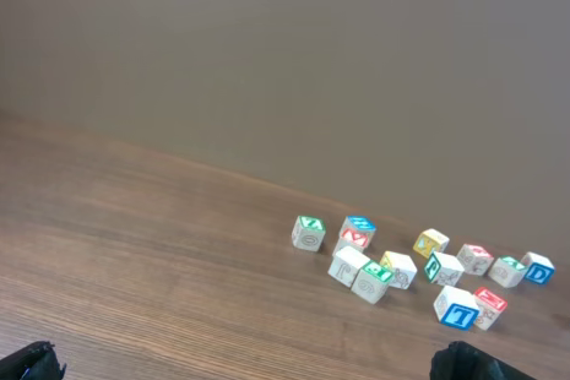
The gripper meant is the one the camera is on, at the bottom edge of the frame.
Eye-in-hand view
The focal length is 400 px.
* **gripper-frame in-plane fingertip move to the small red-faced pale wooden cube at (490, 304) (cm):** 25.1 to the right, 18.9 down
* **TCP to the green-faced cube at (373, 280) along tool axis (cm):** 27.1
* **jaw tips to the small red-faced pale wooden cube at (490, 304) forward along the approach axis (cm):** 26.5
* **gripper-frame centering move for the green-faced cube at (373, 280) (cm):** 12.4 to the right, 16.2 down
